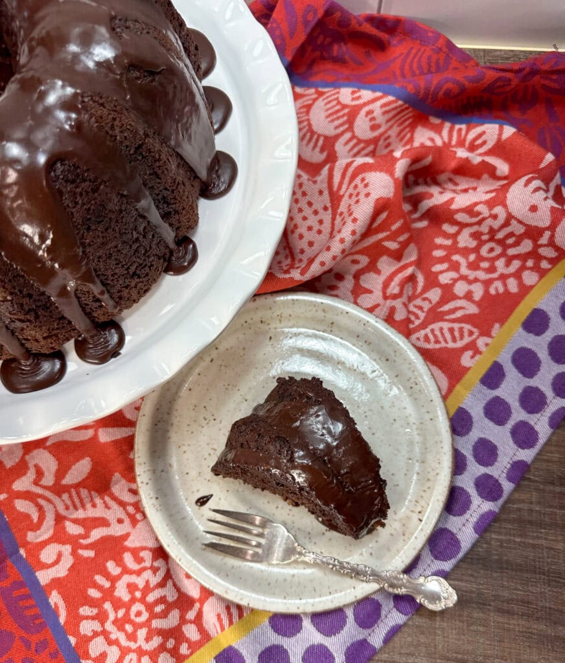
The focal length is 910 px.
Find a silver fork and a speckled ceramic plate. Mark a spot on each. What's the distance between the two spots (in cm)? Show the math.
Silver fork: pixel (291, 550), depth ≈ 51.9 cm
Speckled ceramic plate: pixel (247, 382), depth ≈ 55.6 cm
Offset across the image ≈ 9.8 cm
Depth offset = 55.6 − 51.9 = 3.7 cm
Straight-line distance = √(offset across the image² + depth offset²) = √(9.8² + 3.7²) = 10.5 cm
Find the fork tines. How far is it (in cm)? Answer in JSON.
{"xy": [243, 540], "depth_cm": 52.3}
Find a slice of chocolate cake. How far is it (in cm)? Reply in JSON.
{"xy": [309, 457], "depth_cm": 50.3}
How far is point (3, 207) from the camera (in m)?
0.419
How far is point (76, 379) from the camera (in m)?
0.489
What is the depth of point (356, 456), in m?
0.505
